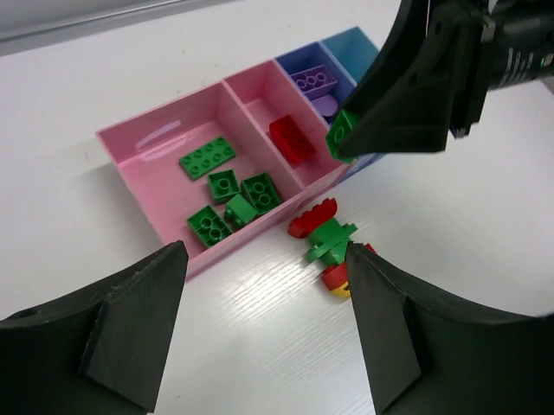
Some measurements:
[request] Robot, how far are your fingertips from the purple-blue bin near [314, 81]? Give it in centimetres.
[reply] My estimate: 34.6 centimetres.
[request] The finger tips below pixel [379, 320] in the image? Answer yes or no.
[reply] No.
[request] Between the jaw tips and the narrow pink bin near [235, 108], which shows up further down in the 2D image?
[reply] In the 2D image, the jaw tips appear further down.
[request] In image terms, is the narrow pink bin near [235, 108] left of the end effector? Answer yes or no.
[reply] yes
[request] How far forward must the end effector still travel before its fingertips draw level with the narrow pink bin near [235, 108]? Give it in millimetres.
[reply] Looks like 257 millimetres.
